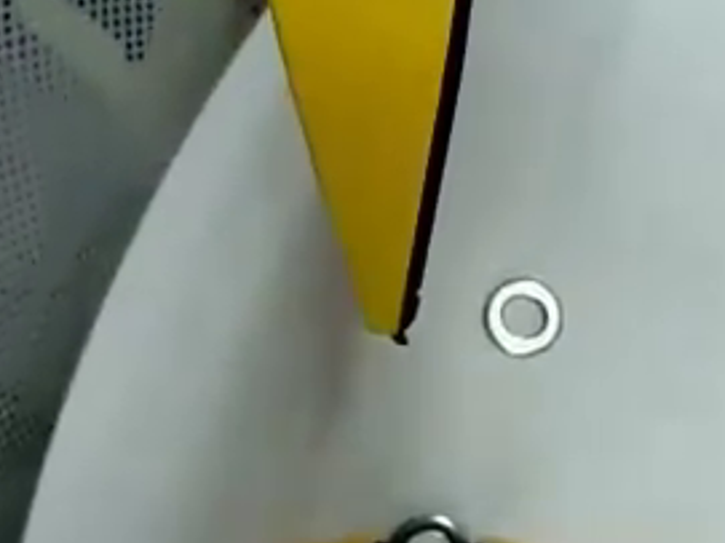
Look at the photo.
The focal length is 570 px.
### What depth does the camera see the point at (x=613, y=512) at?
Somewhere near 11.7cm.

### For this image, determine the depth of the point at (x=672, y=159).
Its depth is about 14.4cm.

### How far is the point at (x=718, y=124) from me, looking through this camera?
14.7cm from the camera.

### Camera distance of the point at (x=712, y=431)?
Somewhere near 12.0cm.

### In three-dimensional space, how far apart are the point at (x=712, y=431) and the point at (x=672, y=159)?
Roughly 7.7cm.

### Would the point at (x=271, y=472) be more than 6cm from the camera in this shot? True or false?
true

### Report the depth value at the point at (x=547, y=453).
The camera is 12.3cm from the point at (x=547, y=453).

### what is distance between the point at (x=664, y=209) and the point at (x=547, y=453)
They're about 7.4cm apart.

